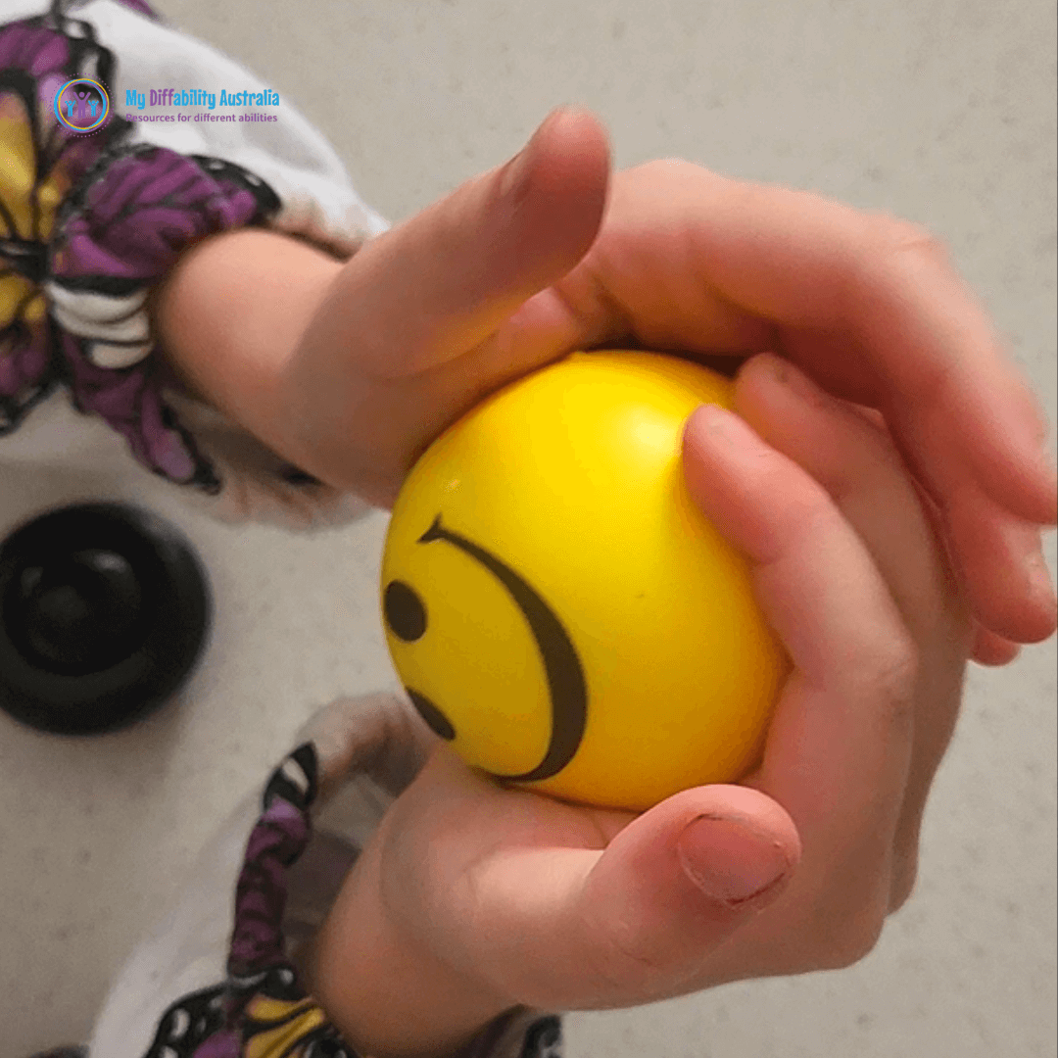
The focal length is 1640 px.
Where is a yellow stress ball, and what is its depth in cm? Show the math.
Location: (579, 592)
Edge pixels: (521, 379), (639, 807)
Size in pixels = √((639 − 521)² + (807 − 379)²) = 444 px
True size ≈ 6.1 cm
Depth = focal length × true size ÷ size in pixels = 1640 × 6.1 ÷ 444 = 22.5 cm
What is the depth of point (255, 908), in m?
0.287
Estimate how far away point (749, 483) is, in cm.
21.5
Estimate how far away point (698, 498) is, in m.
0.220
